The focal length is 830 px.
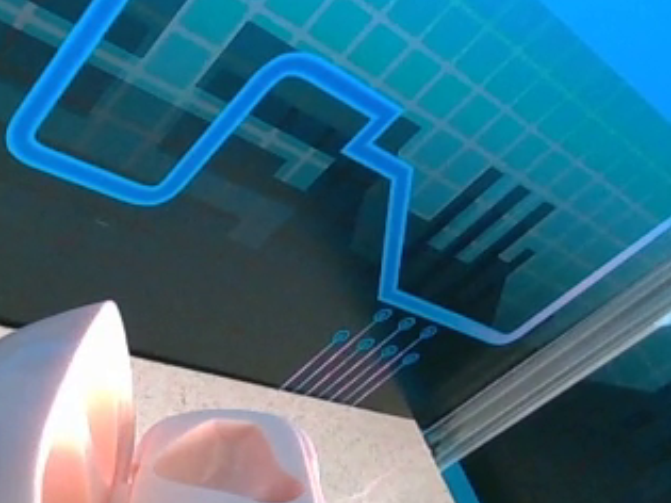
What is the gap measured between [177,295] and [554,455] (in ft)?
1.639

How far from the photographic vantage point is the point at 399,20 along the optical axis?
1.760ft

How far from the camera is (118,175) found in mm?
538

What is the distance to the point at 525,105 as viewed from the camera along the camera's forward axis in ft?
2.104

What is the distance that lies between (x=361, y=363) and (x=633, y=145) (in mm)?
312

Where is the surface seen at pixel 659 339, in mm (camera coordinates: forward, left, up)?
(902, -328, -93)

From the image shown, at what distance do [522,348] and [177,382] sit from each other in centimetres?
40.9

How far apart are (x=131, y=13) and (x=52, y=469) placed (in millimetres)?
431

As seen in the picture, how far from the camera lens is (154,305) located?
25.49 inches

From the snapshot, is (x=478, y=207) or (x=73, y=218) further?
(x=478, y=207)

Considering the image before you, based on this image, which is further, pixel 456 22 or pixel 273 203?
pixel 273 203

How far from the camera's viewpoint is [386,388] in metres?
0.892

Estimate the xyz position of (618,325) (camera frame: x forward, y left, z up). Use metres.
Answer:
(0.910, -0.291, -0.078)

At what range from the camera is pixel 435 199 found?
683 millimetres

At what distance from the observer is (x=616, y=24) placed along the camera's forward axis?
0.613 metres

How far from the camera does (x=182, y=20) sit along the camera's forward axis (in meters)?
0.473

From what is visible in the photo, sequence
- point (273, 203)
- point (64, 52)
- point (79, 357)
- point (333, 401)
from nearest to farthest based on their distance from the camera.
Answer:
point (79, 357) < point (64, 52) < point (273, 203) < point (333, 401)
